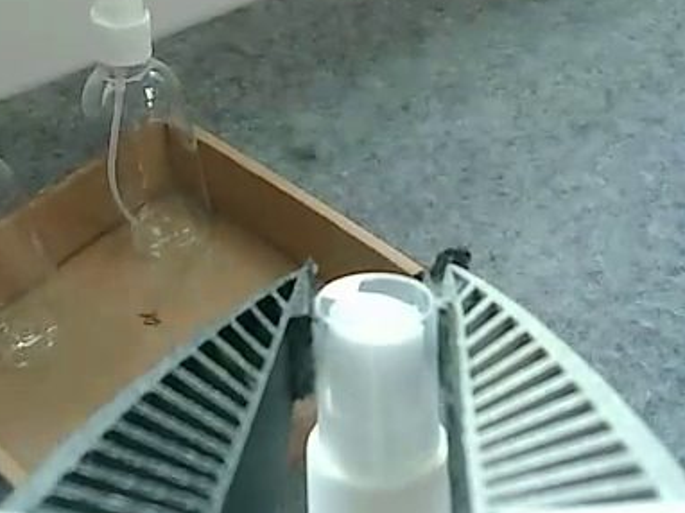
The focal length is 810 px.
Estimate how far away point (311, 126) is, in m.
0.457
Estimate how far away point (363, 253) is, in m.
0.337
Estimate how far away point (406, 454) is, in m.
0.128
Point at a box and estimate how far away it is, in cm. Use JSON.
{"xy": [15, 415], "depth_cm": 32.4}
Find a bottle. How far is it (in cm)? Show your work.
Location: (135, 97)
Edges: (98, 123), (183, 97)
Apparent size = sqrt((183 - 98)^2 + (123 - 97)^2) = 89 px
Actual size ≈ 3.7 cm
Distance from the camera = focal length * actual size / apparent size = 810 * 3.7 / 89 = 33.7 cm
